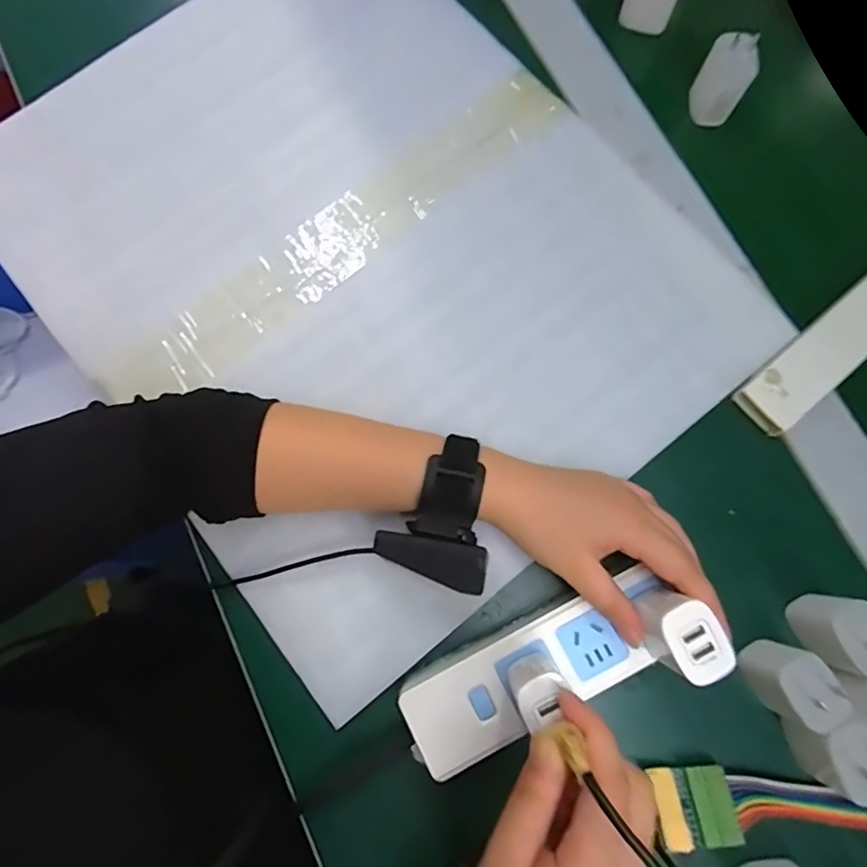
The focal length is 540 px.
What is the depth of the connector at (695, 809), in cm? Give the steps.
Edge pixels: (684, 766), (706, 848)
Physical size ≈ 5.1 cm
Size in pixels = √((706 − 684)² + (848 − 766)²) = 85 px
Distance from the camera = focal length × physical size / size in pixels = 540 × 5.1 / 85 = 32.4 cm
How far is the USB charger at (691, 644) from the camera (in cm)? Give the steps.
Edge pixels: (653, 590), (710, 685)
Physical size ≈ 6.2 cm
Size in pixels = √((710 − 653)² + (685 − 590)²) = 111 px
Distance from the camera = focal length × physical size / size in pixels = 540 × 6.2 / 111 = 30.2 cm
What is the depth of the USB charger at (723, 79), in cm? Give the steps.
Edge pixels: (749, 33), (699, 126)
Physical size ≈ 8.3 cm
Size in pixels = √((749 − 699)² + (126 − 33)²) = 106 px
Distance from the camera = focal length × physical size / size in pixels = 540 × 8.3 / 106 = 42.3 cm
